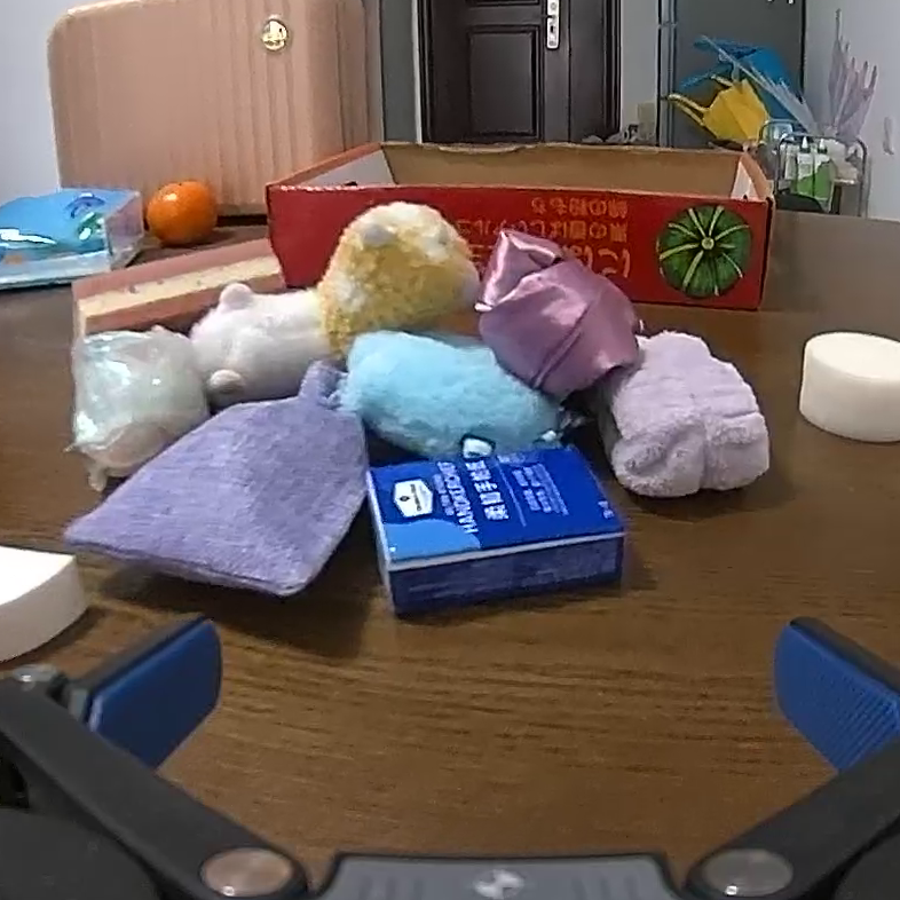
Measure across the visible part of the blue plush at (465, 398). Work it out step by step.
Real span ≈ 8.2 cm
Opposite edges: (341, 389), (557, 405)
Span in pixels = √((557 − 341)² + (405 − 389)²) = 217 px
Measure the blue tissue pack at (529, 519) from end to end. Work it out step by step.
Real span ≈ 7.4 cm
Opposite edges: (377, 542), (612, 507)
Span in pixels = √((612 − 377)² + (542 − 507)²) = 238 px
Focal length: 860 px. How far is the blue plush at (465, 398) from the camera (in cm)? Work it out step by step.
Depth = focal length × real span / span in pixels = 860 × 8.2 / 217 = 32.5 cm
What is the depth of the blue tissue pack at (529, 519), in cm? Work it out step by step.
Depth = focal length × real span / span in pixels = 860 × 7.4 / 238 = 26.7 cm
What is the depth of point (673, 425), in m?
0.296
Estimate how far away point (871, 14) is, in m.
1.964
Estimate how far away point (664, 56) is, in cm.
301.8
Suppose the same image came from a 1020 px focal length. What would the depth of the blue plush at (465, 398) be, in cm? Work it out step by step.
Depth = focal length × real span / span in pixels = 1020 × 8.2 / 217 = 38.5 cm
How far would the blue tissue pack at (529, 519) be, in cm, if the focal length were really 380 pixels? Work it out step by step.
Depth = focal length × real span / span in pixels = 380 × 7.4 / 238 = 11.8 cm
